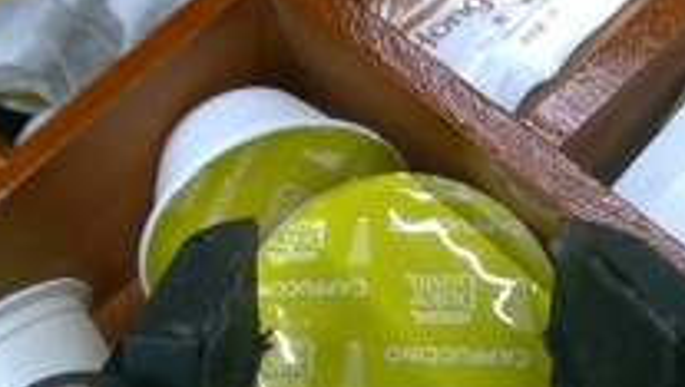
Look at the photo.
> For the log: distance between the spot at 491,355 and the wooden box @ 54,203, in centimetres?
8.4 cm.
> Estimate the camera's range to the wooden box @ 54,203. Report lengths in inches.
5.3 in.
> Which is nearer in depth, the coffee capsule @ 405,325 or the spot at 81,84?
The coffee capsule @ 405,325.
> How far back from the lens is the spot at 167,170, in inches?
5.2 in.
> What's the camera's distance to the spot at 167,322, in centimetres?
7.0 cm.
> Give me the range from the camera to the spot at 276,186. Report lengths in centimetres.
12.6 cm.
